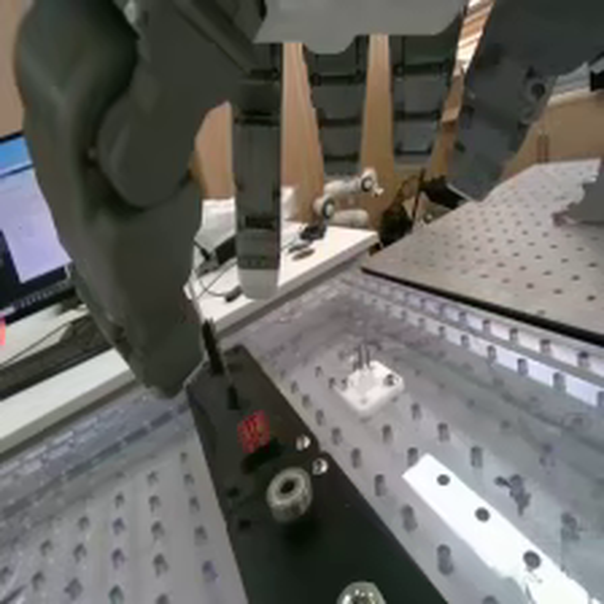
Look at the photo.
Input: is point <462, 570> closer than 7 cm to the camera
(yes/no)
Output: No.
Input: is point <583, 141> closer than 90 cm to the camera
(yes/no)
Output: No.
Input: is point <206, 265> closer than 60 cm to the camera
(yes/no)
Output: No.
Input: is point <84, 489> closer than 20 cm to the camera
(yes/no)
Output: No.
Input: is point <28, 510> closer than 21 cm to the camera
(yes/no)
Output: No.
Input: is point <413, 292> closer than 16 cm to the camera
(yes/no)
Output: No.
